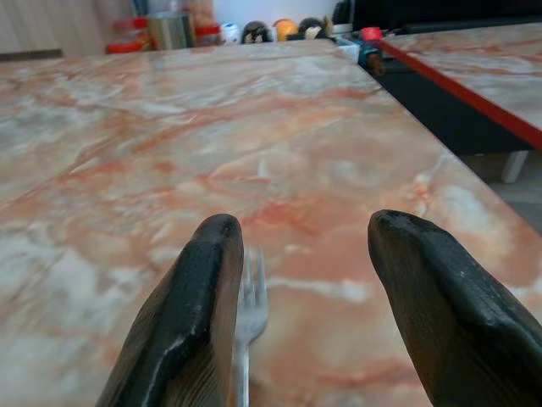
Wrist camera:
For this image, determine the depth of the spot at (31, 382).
about 15.4 cm
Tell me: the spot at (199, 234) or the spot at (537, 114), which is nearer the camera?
the spot at (199, 234)
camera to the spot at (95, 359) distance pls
about 16.1 cm
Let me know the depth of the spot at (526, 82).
about 42.8 cm
